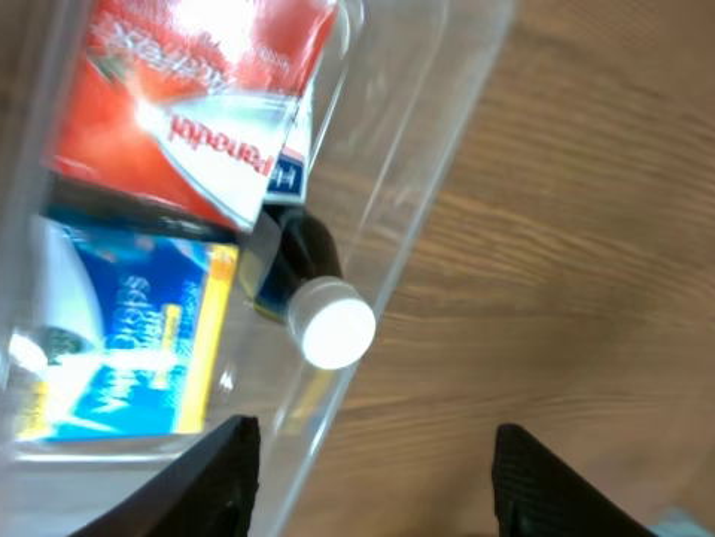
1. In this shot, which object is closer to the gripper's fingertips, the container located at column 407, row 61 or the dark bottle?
dark bottle
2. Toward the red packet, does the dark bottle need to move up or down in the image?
up
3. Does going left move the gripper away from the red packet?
No.
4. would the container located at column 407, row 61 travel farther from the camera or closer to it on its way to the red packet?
closer
